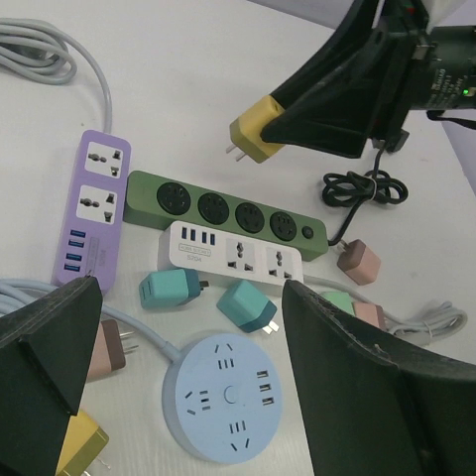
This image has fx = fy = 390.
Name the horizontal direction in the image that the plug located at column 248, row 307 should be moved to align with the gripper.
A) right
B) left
B
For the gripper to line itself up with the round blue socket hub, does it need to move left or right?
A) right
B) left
A
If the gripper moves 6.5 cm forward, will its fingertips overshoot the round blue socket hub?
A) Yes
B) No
A
